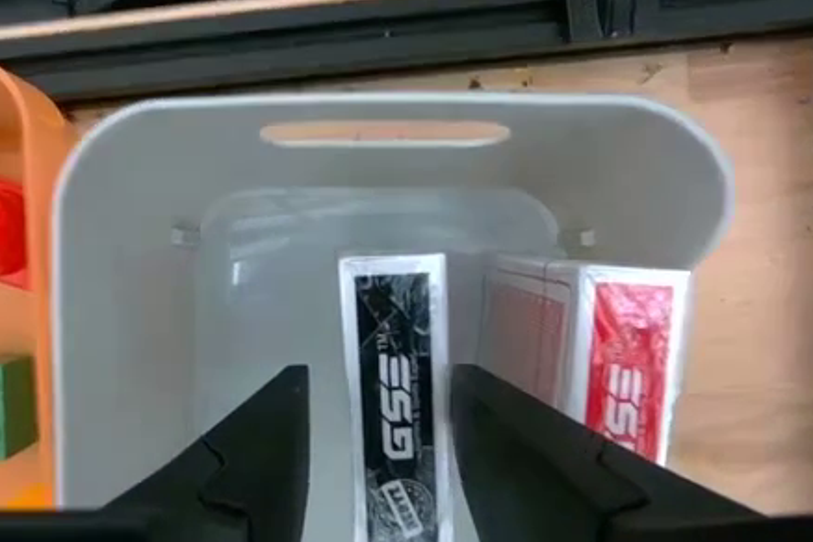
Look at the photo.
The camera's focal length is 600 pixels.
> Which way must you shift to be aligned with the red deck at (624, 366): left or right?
right
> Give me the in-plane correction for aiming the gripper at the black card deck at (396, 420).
right 0.2 cm, down 0.3 cm
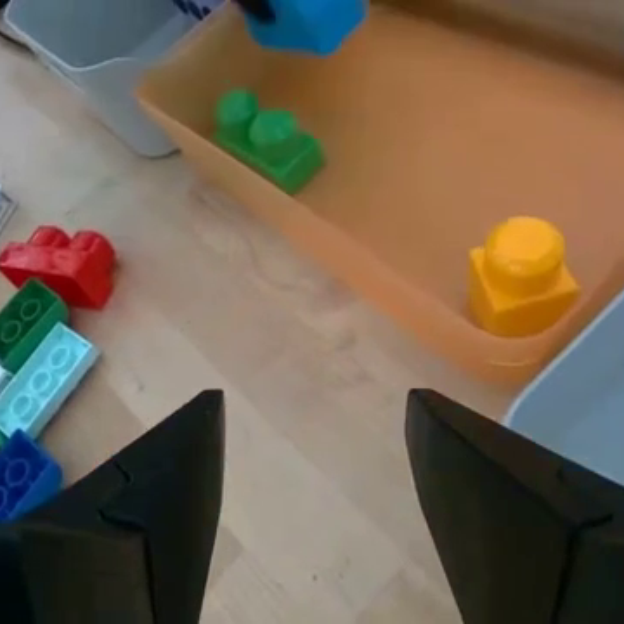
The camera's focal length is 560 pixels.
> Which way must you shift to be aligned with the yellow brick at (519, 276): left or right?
right
